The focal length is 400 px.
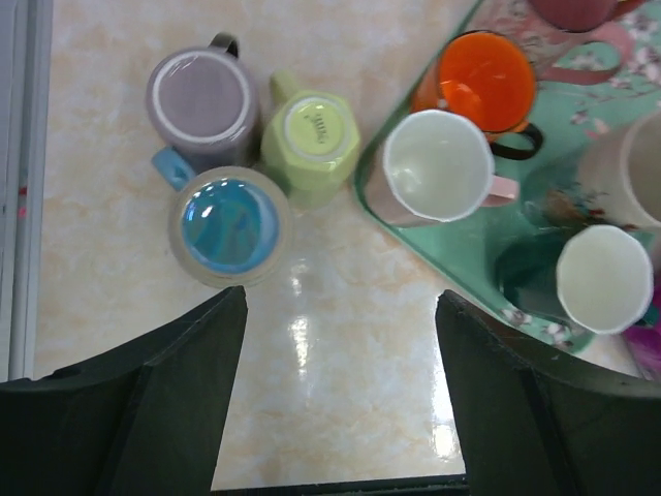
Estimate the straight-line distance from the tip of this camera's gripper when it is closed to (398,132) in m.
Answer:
0.179

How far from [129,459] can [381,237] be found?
34.5 centimetres

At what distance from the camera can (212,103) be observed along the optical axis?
0.978 feet

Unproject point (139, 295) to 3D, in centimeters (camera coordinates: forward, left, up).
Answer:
(36.6, 17.9, -4.2)

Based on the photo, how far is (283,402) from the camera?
1.248 feet

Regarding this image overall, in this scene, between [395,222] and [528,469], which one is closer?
[528,469]

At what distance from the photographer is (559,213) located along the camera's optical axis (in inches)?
14.69

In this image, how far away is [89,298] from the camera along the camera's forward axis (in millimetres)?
359

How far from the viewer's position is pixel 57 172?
36.0 cm

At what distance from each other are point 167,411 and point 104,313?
0.325m

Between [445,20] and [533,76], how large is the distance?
0.141 metres

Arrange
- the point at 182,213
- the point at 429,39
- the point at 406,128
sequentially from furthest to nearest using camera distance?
the point at 429,39 > the point at 406,128 > the point at 182,213

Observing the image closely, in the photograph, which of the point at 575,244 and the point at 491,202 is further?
the point at 491,202

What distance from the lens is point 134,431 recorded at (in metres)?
0.072

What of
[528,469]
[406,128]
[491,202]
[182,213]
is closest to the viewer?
[528,469]

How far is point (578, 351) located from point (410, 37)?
37.0 cm

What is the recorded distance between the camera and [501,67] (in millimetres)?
345

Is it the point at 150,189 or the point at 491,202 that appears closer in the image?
the point at 491,202

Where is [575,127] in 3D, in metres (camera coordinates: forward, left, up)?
(0.436, -0.262, 0.132)

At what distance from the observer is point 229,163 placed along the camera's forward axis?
328 mm

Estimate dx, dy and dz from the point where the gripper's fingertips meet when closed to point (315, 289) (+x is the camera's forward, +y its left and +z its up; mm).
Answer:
(241, 21, -21)

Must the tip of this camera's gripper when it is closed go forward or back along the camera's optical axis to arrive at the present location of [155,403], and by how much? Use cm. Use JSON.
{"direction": "back", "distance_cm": 6.9}

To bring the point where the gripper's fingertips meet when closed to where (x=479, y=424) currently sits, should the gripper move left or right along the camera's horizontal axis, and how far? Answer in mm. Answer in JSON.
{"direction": "right", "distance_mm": 35}

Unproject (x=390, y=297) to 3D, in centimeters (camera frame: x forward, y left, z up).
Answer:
(40.1, -5.5, -4.8)

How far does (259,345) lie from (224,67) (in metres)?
0.241

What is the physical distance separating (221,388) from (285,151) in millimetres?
193

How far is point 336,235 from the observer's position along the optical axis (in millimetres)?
396
